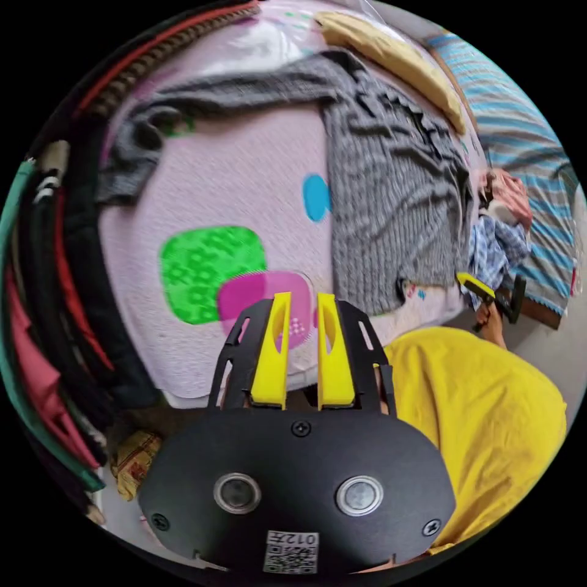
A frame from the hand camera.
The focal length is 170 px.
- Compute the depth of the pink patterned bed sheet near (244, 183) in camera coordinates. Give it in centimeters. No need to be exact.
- Roughly 23 centimeters.
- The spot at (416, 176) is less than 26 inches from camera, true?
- yes
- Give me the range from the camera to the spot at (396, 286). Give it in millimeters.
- 356 millimeters, roughly.
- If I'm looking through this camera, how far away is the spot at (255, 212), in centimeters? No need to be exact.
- Its depth is about 24 centimeters.
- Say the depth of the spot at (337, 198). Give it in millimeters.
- Its depth is about 273 millimeters.
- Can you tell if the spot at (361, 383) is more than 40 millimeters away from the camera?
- yes
